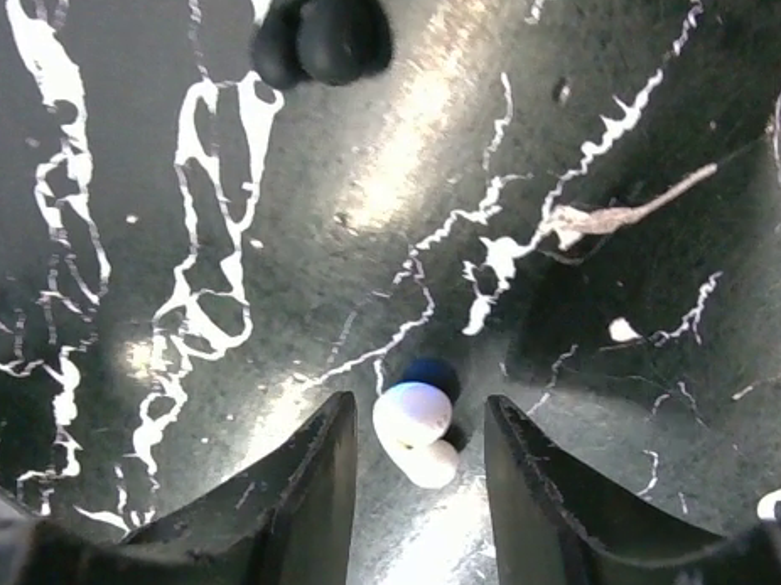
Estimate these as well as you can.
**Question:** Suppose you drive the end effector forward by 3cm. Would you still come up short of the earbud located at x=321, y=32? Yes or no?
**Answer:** yes

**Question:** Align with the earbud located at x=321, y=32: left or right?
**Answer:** left

